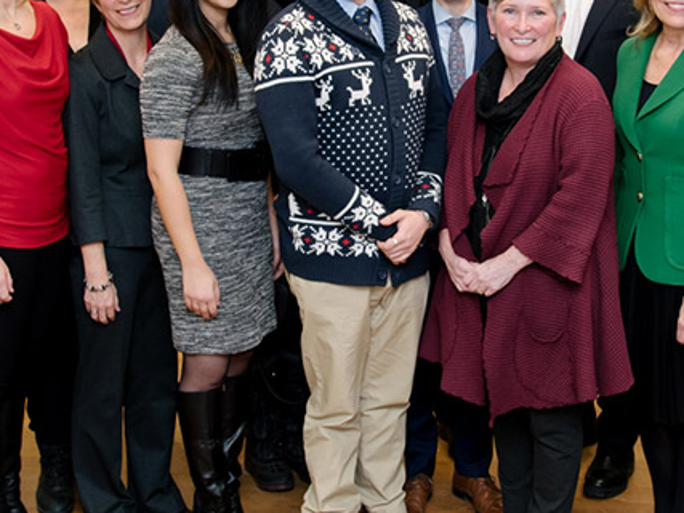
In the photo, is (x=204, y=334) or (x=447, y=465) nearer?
(x=204, y=334)

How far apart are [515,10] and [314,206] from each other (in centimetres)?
62

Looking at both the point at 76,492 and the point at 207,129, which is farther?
the point at 76,492

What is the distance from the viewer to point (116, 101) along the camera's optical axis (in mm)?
3048

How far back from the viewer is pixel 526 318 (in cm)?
290

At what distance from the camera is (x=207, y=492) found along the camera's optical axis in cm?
323

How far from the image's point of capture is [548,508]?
3.02 m

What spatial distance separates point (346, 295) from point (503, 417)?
51cm

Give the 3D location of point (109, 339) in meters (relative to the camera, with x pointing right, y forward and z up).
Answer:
(-0.56, 3.14, -0.20)

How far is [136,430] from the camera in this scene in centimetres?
333

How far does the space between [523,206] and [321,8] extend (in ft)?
2.03

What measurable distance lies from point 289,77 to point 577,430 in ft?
3.44

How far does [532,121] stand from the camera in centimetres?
281

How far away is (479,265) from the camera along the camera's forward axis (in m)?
2.91

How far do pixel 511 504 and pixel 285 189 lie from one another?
980mm

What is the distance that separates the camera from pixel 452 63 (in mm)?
3295

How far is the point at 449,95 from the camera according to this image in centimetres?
326

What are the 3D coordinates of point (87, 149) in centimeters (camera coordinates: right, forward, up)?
(-60, 302, 25)

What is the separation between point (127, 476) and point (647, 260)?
1.55 meters

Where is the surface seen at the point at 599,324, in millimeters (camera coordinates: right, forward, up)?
(580, 2894, -152)

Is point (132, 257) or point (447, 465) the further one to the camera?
point (447, 465)
